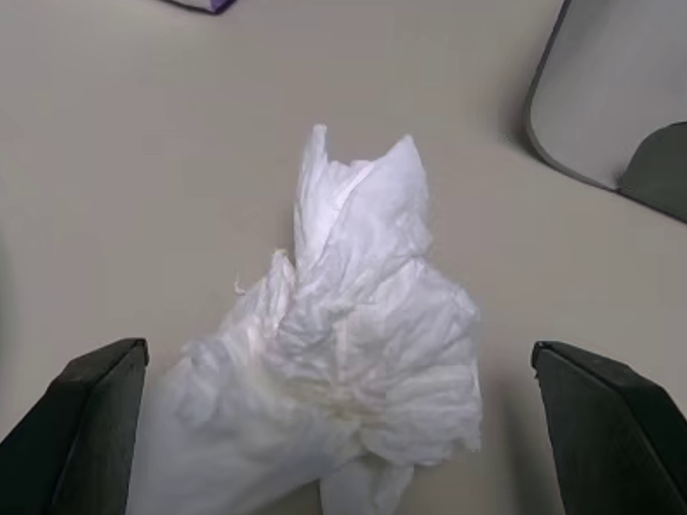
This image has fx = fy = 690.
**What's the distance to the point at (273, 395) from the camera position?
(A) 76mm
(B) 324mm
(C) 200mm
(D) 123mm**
(D) 123mm

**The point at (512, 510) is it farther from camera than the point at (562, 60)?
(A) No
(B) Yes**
(A) No

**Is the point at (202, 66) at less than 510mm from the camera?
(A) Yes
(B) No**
(A) Yes

